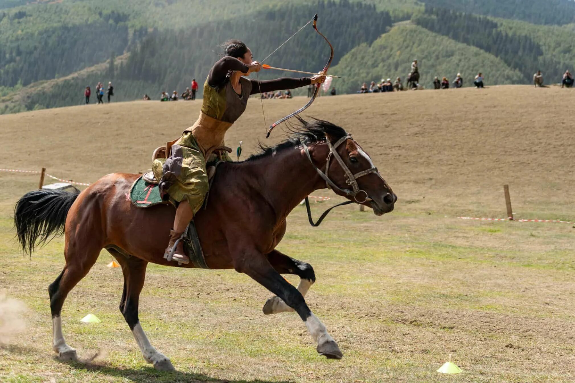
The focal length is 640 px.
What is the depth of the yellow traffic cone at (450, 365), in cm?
698.0
